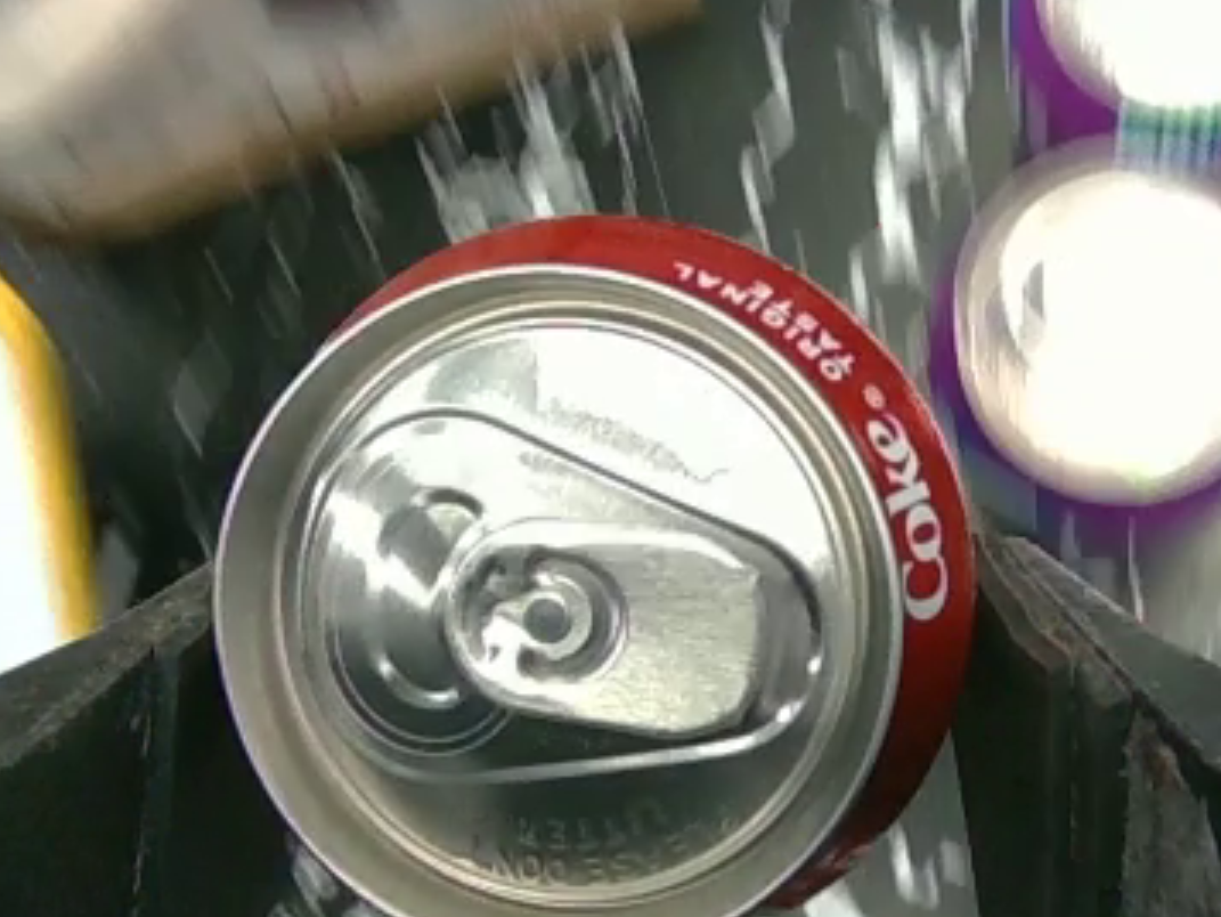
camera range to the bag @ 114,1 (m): 0.264
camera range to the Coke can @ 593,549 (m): 0.101
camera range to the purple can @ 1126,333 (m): 0.218
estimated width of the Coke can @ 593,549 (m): 0.060
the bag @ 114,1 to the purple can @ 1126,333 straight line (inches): 8.0
